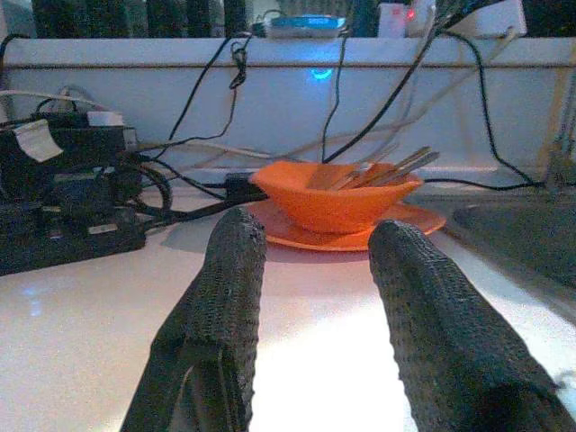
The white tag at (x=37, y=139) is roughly forty millimetres across.
